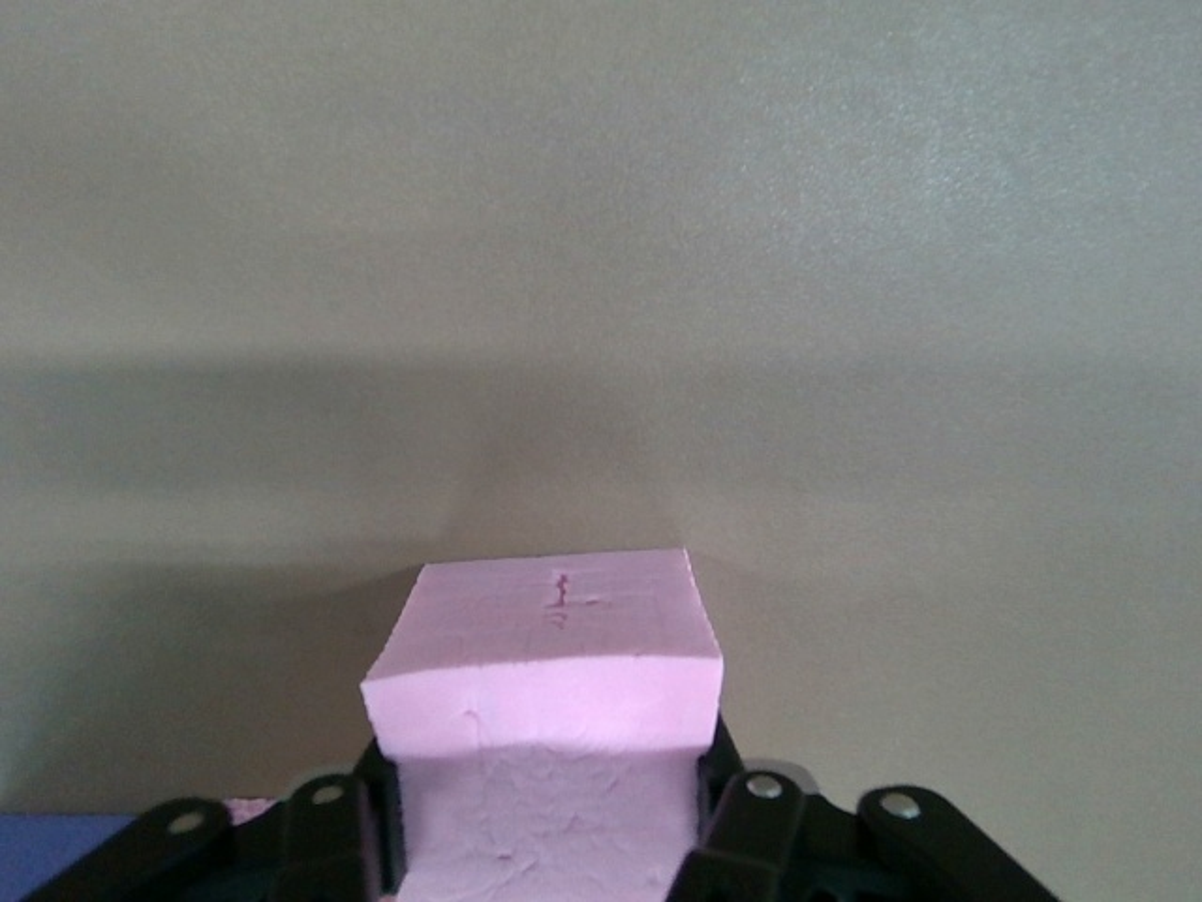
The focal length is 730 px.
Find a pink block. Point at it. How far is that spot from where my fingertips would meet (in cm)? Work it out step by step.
Where the fingertips would meet: at (557, 718), depth ≈ 16.4 cm
Pink block: at (539, 690), depth ≈ 12.0 cm
Forward = object depth - fingertip depth = 12.0 - 16.4 = -4.4 cm
Right of the fingertips ≈ 0.0 cm
Down from the fingertips ≈ -2.0 cm
Straight-line distance = sqrt(forward^2 + right^2 + down^2) = sqrt((-4.4)^2 + 0.0^2 + (-2.0)^2) = 4.8 cm
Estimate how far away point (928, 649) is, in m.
0.186
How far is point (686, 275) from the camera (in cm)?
16.3
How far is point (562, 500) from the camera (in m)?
0.174
